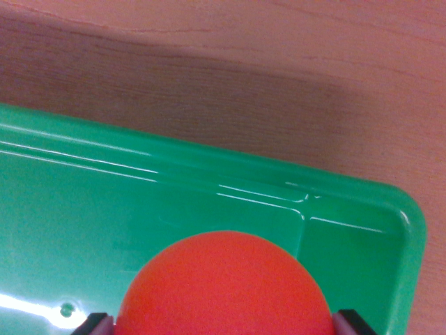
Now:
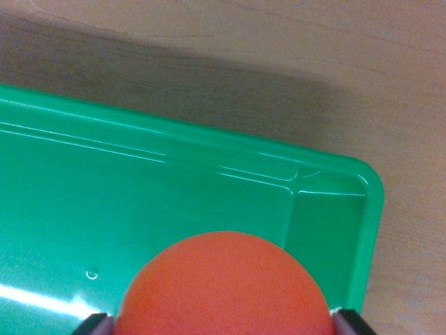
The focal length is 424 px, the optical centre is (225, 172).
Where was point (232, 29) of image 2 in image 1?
[232, 23]
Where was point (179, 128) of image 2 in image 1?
[164, 147]
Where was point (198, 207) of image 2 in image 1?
[191, 233]
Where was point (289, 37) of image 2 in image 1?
[300, 32]
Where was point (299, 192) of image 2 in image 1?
[311, 216]
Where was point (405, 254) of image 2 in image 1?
[435, 287]
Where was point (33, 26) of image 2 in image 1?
out of view
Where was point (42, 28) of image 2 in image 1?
[6, 21]
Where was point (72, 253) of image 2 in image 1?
[41, 289]
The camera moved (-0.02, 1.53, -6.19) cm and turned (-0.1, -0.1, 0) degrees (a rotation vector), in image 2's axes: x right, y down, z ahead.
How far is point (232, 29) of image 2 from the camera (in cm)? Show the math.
Same point in image 1: (232, 23)
Lens distortion: small
Without the rotation = (232, 23) rotated by (0.1, 0.1, 0) degrees = (233, 22)
Shift in y = 22 - 29 = -7 px, too small to triangulate
Depth ≈ 39.5 cm
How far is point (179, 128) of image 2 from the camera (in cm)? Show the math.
Same point in image 1: (164, 147)
Lens distortion: small
Without the rotation = (164, 147) rotated by (0.1, 0.1, 0) degrees = (165, 146)
Shift in y = 146 - 128 = 18 px
Pixels from centre = 146 - 172 = -26 px
Depth = (focal length × move down - pixels from centre × move ahead) / shift = (424 × 1.53 - (-26) × (-6.19)) / 18 = (648.72 - 160.94) / 18 = 487.78 / 18 = 27.1 cm
